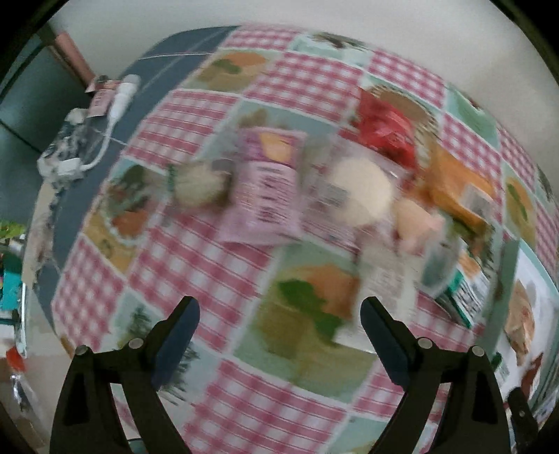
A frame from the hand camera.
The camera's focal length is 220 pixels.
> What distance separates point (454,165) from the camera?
About 13.6 cm
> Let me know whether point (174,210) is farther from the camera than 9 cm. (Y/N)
Y
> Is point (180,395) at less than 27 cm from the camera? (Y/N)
Y
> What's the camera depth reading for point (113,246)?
About 19.2 cm
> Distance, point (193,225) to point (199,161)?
About 6.1 cm
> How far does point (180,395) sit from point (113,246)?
About 17.5 cm
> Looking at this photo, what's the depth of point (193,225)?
About 18.9 cm
